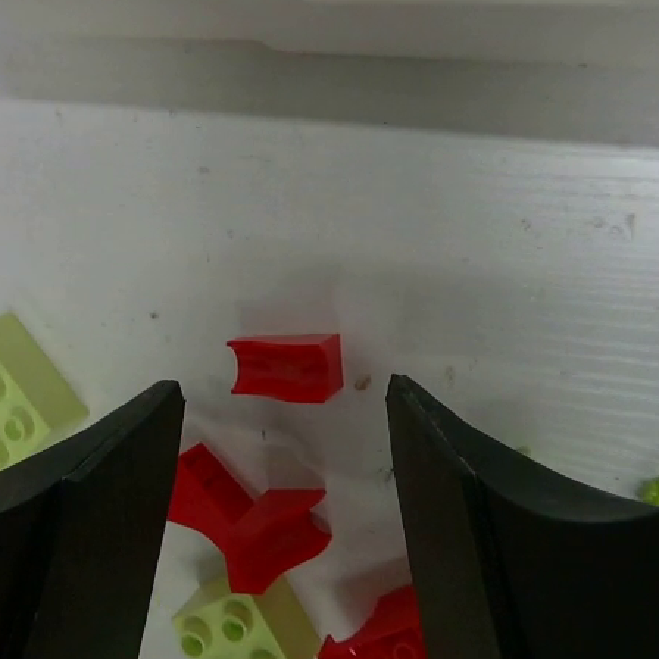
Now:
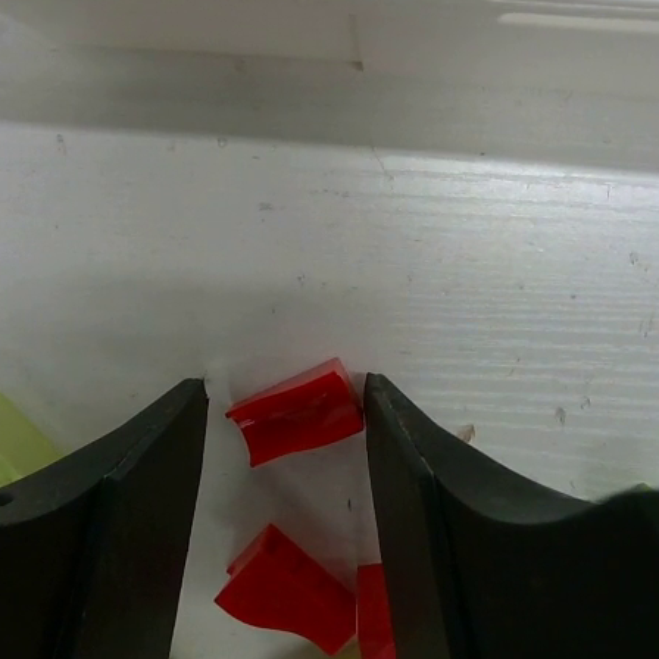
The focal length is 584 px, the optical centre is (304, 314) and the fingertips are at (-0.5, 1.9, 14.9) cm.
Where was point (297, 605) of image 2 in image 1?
[204, 510]
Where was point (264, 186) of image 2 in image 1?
[203, 152]
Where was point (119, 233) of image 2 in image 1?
[98, 191]
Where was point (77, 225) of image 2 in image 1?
[68, 184]
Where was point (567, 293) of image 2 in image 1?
[460, 257]
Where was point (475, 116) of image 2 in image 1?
[379, 88]
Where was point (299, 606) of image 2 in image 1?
[204, 511]
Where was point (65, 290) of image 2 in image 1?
[60, 236]
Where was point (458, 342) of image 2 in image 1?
[361, 298]
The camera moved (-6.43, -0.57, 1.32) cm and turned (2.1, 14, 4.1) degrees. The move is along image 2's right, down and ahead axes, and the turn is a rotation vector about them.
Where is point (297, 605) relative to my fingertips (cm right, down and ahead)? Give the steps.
Match in image 1: (204, 510)
Lens distortion: small
Without the rotation = (204, 510) rotated by (-2.1, -14, -4.1) degrees = (62, 562)
Shift in x = 62 - 297 = -235 px
Pixels from centre = 62 - 304 = -242 px
Depth = (focal length × move right - pixels from centre × move ahead) / shift = (584 × (-6.43) - (-242) × 1.32) / (-235) = (-3755.12 - (-319.44)) / (-235) = -3435.68 / (-235) = 14.6 cm
Right of the camera = (x - centre x) × depth / focal length = (297 - 304) × 14.6 / 584 = -0.2 cm
Down from the camera = (y - centre y) × depth / focal length = (605 - 314) × 14.6 / 584 = 7.3 cm
Offset = (right, down, depth) - fingertips = (-0.2, 7.3, 14.6) - (-0.5, 1.9, 14.9) = (0.3, 5.4, -0.3) cm
Would closing now pinch that exact spot? no
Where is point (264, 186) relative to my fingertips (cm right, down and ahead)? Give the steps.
Match in image 1: (203, 152)
Lens distortion: small
Without the rotation = (203, 152) rotated by (-2.1, -14, -4.1) degrees = (36, 177)
Shift in x = 36 - 264 = -228 px
Pixels from centre = 36 - 304 = -268 px
Depth = (focal length × move right - pixels from centre × move ahead) / shift = (584 × (-6.43) - (-268) × 1.32) / (-228) = (-3755.12 - (-353.76)) / (-228) = -3401.36 / (-228) = 14.9 cm
Right of the camera = (x - centre x) × depth / focal length = (264 - 304) × 14.9 / 584 = -1.0 cm
Down from the camera = (y - centre y) × depth / focal length = (186 - 314) × 14.9 / 584 = -3.3 cm
Offset = (right, down, depth) - fingertips = (-1.0, -3.3, 14.9) - (-0.5, 1.9, 14.9) = (-0.5, -5.2, 0.0) cm
Would closing now pinch that exact spot? no
